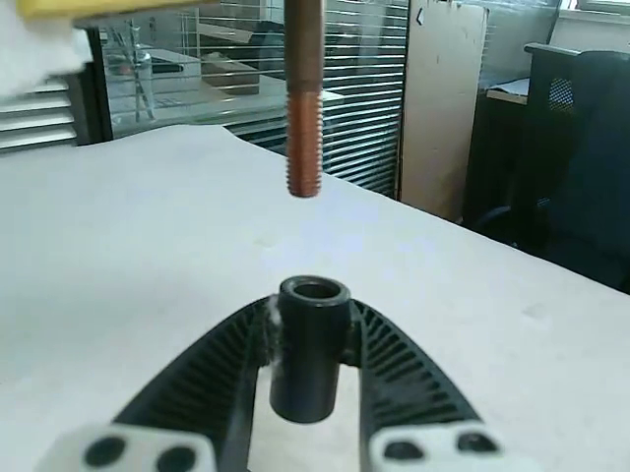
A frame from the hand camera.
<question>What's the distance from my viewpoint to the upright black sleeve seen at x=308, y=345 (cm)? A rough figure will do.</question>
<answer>roughly 12 centimetres</answer>
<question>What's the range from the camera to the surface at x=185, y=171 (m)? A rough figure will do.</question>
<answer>roughly 0.56 metres</answer>
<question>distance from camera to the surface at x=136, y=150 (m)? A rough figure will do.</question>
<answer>roughly 0.61 metres</answer>
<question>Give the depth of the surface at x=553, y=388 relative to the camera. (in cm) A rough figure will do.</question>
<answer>roughly 29 centimetres</answer>
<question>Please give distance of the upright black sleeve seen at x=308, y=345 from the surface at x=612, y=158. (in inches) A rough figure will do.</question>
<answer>roughly 18 inches</answer>
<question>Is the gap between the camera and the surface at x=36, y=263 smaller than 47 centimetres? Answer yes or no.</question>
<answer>yes</answer>
